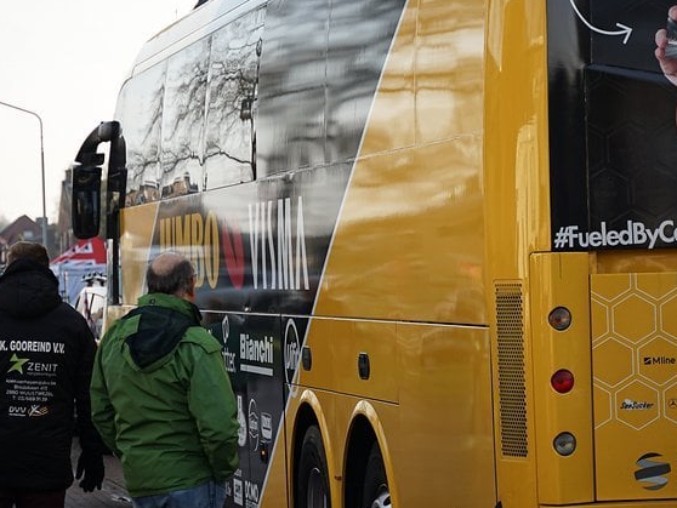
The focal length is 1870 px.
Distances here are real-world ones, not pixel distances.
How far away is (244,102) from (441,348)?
4432 mm

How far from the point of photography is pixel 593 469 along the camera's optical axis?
24.4ft

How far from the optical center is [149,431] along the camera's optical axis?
7.86m

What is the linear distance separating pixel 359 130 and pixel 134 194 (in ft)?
23.4

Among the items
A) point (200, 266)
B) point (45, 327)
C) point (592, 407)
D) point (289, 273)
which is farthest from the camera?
point (200, 266)

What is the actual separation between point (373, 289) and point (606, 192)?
6.92 feet

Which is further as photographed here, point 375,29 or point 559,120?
point 375,29

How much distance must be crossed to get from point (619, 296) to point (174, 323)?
1.87m

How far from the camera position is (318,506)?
34.7 ft

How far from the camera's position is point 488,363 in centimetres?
773

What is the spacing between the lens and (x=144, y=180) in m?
15.9

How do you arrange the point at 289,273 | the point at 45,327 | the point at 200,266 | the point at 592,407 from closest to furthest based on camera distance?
the point at 592,407, the point at 45,327, the point at 289,273, the point at 200,266

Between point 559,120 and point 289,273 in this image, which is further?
point 289,273

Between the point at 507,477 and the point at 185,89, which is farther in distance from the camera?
the point at 185,89

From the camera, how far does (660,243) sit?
24.6 ft

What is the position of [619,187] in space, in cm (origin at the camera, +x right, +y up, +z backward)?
(114, 27, -752)

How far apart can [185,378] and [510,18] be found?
201 centimetres

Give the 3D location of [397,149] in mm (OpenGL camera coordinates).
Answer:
(282, 499, -8951)

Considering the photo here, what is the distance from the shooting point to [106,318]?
1776 cm

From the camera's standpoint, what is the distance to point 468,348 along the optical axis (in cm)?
792

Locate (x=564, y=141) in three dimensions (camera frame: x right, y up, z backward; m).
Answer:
(0.91, 0.45, -7.48)

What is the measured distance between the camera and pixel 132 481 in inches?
312

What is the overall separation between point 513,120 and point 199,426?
71.1 inches
